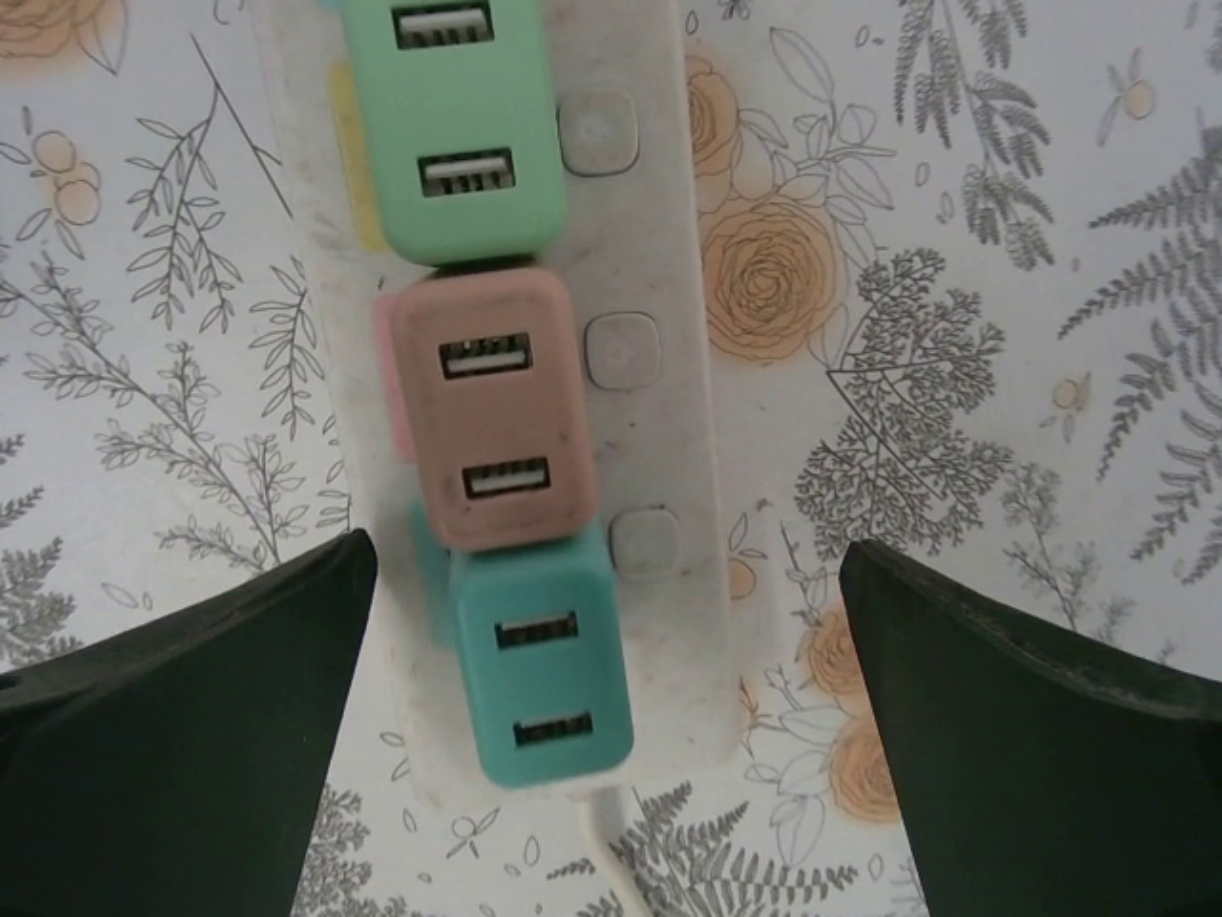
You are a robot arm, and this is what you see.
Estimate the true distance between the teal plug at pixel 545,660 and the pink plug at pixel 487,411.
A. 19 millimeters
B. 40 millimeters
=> B
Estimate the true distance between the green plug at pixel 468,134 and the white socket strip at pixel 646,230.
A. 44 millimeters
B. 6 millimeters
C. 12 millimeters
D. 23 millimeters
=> A
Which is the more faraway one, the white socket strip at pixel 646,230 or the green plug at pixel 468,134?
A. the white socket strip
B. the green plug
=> A
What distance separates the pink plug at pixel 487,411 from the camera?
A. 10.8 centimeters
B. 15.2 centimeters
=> A
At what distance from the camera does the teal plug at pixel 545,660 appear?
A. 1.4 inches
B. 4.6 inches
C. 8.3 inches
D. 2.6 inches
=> B
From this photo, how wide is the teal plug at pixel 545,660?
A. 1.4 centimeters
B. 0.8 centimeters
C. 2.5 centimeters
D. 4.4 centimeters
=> C
